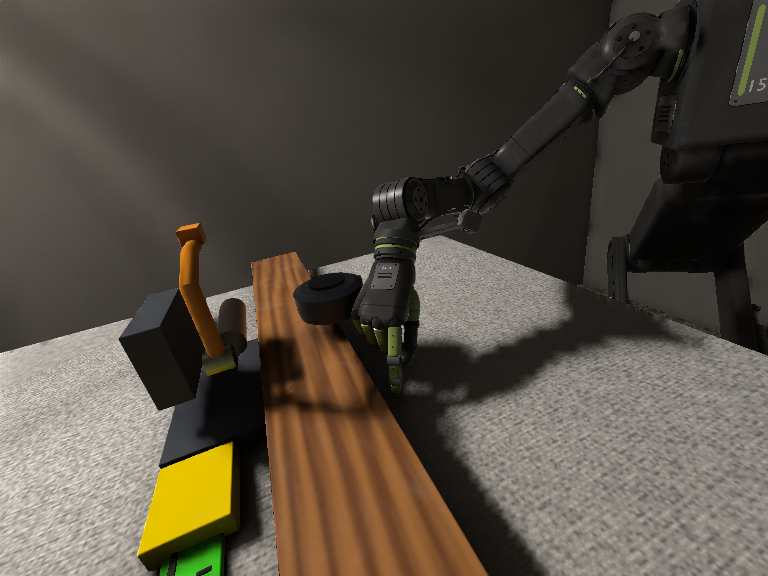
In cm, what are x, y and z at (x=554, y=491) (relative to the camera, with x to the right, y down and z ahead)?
(15.1, 18.0, 29.5)

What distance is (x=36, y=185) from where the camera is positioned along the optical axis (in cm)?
104.3

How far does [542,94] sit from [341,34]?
997 millimetres

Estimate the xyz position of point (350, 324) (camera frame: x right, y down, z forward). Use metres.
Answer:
(-0.063, 0.068, 0.623)

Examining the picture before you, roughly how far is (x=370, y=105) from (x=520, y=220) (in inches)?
39.20

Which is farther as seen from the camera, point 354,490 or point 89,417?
point 89,417

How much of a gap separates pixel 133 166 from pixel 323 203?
65.0 cm

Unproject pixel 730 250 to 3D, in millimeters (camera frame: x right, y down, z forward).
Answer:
(875, -95, 839)

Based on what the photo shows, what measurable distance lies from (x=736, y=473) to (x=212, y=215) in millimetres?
1420

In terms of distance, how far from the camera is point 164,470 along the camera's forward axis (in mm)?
348

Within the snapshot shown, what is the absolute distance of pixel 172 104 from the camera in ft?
3.612

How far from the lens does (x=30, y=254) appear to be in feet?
3.584

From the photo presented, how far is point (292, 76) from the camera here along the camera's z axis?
120.0 centimetres

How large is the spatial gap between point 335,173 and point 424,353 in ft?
3.490

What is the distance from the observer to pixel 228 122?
1.174m

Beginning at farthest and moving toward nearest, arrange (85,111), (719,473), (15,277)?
(15,277) > (85,111) > (719,473)

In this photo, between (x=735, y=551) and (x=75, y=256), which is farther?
(x=75, y=256)

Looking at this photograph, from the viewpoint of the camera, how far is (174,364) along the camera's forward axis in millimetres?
370

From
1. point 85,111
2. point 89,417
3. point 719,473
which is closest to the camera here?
point 719,473

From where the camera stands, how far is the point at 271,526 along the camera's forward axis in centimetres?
30.4

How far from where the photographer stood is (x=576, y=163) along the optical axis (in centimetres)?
182.0

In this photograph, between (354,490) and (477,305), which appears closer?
(354,490)

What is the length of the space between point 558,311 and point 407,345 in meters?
0.289
